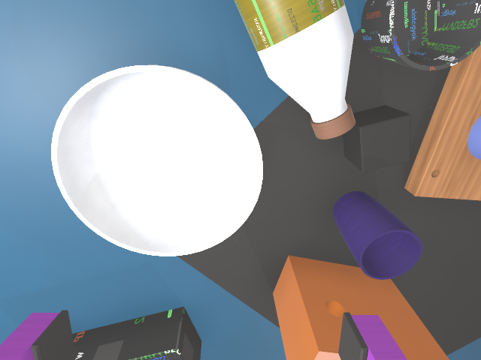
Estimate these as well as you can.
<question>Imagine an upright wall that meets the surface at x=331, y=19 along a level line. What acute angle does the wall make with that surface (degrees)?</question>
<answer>65</answer>
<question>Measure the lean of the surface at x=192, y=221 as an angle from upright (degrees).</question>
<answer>31</answer>
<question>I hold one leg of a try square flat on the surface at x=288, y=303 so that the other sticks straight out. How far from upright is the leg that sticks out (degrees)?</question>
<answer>90</answer>
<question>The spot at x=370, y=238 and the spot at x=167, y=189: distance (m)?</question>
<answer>0.173</answer>
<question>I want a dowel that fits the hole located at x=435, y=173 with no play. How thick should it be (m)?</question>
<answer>0.008</answer>
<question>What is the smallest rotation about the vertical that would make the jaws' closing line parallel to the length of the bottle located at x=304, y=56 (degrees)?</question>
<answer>62</answer>
